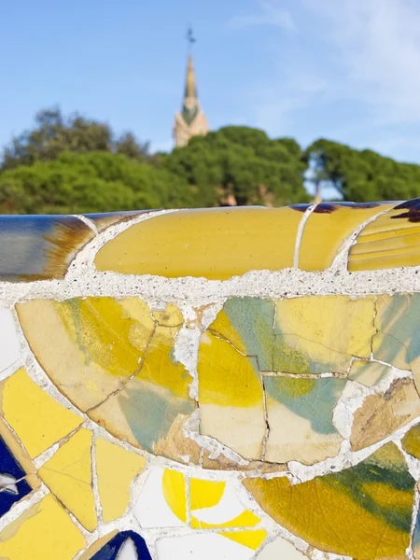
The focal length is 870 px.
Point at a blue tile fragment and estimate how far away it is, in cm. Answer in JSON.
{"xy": [118, 545], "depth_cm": 69.8}
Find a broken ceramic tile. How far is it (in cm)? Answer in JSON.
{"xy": [204, 244], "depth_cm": 70.2}
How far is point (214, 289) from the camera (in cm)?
69.7
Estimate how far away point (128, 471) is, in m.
0.699
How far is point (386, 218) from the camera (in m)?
0.696
